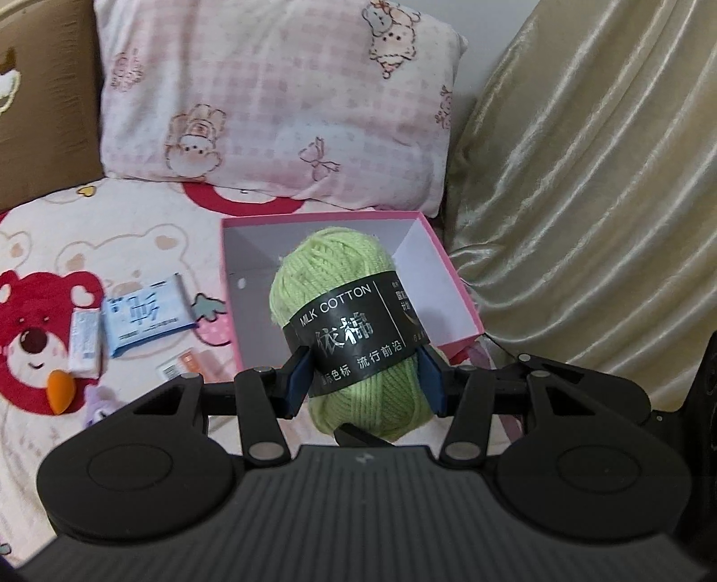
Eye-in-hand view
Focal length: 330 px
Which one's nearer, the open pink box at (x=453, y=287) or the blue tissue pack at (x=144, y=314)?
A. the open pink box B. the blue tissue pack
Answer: B
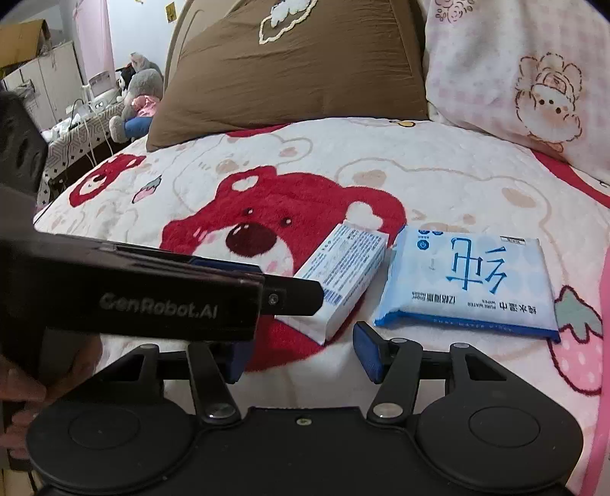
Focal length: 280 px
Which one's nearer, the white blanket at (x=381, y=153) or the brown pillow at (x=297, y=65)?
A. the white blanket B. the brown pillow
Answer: A
